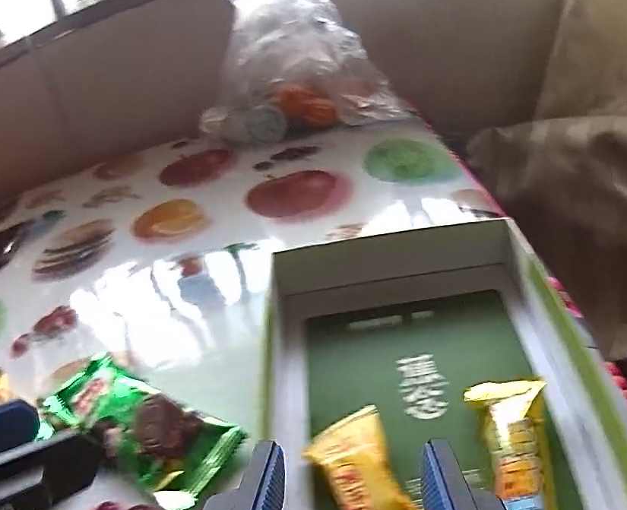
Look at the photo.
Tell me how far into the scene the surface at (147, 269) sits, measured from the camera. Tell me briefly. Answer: 0.361 m from the camera.
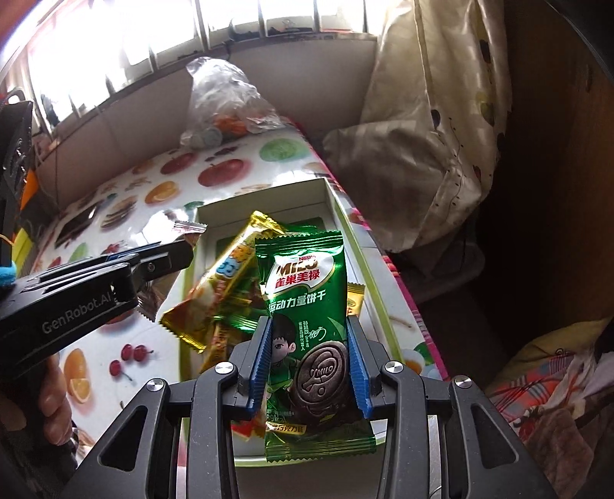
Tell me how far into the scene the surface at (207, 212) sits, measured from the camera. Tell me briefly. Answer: 0.244 m from the camera.
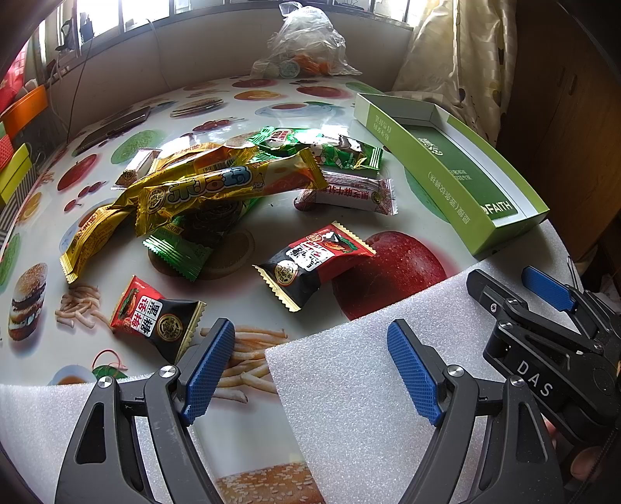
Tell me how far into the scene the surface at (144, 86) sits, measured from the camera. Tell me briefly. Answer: 0.366 m from the camera.
